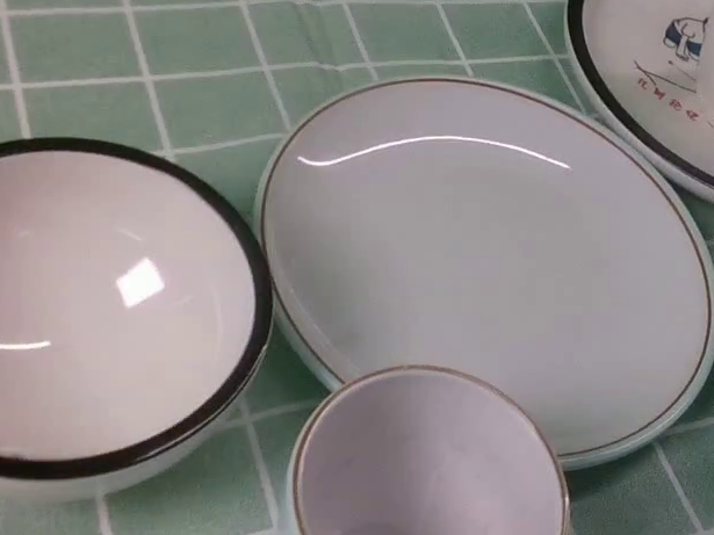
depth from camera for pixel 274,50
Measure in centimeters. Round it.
46 cm
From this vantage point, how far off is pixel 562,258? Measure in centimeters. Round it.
41 cm
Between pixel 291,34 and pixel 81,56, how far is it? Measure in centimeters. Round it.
9 cm
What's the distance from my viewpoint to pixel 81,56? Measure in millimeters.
434 mm
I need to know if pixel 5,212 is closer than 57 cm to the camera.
yes
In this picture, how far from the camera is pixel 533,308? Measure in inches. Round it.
15 in
